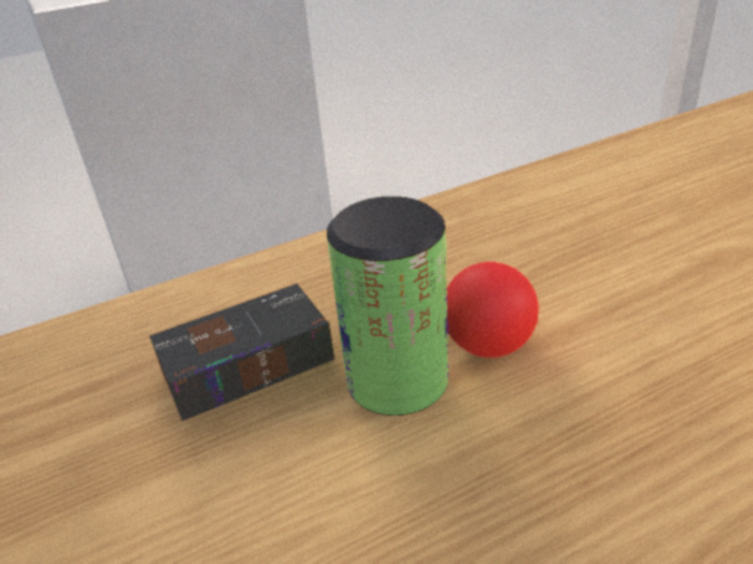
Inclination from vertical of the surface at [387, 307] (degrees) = 0
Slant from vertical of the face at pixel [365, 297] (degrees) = 0
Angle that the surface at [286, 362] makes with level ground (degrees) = 90
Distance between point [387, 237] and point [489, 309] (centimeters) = 9.5
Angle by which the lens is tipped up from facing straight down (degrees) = 55
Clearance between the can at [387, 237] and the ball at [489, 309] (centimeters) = 0.6
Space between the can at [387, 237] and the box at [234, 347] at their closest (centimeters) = 1.6
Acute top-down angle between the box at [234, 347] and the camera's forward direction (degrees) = 65
